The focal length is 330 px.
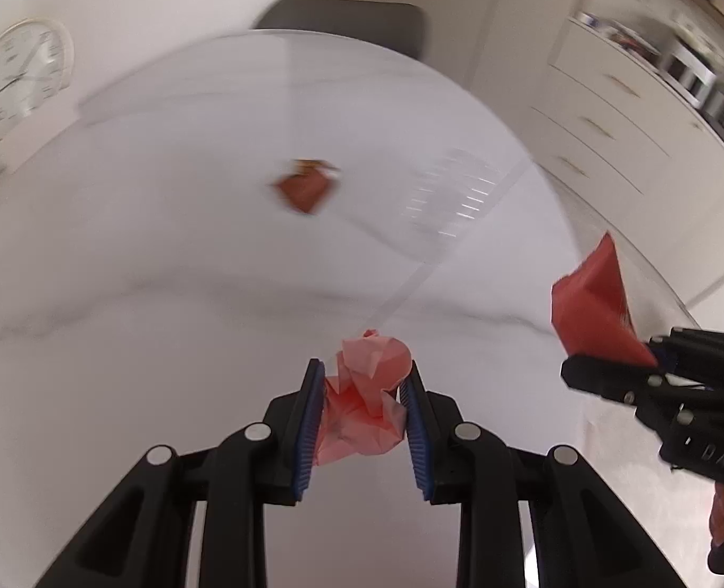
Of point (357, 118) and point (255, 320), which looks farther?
point (357, 118)

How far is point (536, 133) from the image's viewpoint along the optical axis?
1.51m

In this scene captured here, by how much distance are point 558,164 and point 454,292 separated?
5.968 ft

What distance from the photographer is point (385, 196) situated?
0.33 meters

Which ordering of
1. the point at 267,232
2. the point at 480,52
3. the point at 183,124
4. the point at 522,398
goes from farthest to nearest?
the point at 480,52, the point at 183,124, the point at 267,232, the point at 522,398

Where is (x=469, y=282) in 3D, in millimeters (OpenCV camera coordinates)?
(101, -11, 294)

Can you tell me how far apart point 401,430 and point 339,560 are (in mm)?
164

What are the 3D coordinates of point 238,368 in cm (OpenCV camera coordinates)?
(-9.4, 5.7, 23.2)

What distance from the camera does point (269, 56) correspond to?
506mm

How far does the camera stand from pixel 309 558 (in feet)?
0.56

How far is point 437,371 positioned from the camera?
25.0cm

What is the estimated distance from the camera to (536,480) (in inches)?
2.49

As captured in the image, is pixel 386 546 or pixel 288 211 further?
pixel 288 211

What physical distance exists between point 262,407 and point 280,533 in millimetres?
96

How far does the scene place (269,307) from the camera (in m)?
0.26

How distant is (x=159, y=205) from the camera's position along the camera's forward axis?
298 millimetres

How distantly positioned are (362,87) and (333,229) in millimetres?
315

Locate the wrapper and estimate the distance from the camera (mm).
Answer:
(594, 305), 121 mm
